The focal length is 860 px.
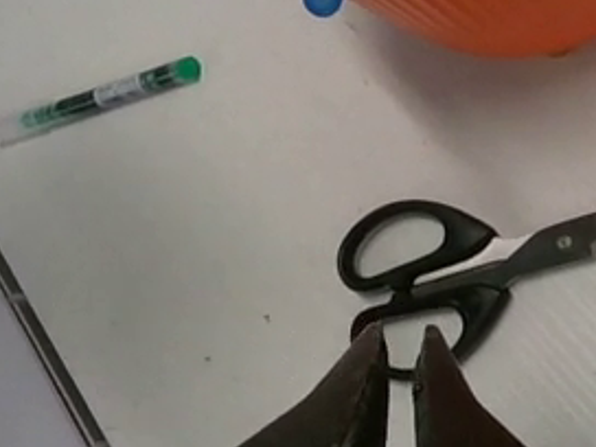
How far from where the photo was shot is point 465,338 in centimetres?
28.8

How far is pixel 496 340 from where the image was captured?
0.285 m

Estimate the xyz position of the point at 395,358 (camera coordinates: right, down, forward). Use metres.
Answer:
(0.015, 0.020, 0.126)

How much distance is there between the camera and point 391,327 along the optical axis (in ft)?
1.017

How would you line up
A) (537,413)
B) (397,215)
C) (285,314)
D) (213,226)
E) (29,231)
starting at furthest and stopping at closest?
(29,231), (213,226), (285,314), (397,215), (537,413)

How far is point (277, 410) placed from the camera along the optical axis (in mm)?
340

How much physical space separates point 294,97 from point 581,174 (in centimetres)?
13.0

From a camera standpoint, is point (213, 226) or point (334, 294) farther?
point (213, 226)

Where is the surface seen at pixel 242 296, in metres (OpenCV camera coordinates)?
(-0.022, 0.030, 0.360)

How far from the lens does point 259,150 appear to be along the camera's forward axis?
0.365 metres

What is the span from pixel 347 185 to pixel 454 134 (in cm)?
4.9

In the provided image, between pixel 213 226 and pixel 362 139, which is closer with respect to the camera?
pixel 362 139

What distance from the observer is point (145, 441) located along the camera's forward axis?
0.382 meters

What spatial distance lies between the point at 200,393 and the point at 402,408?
0.892ft

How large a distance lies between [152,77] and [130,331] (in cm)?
11.4

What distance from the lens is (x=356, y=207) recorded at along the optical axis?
33.1 centimetres

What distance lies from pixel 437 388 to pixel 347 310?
213 mm

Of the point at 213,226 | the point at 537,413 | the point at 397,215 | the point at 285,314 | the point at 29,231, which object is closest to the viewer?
the point at 537,413

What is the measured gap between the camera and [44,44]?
1.534 feet

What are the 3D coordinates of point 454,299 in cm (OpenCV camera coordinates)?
(5.4, 2.6, 29.2)

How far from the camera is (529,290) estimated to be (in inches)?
11.05

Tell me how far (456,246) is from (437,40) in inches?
2.85
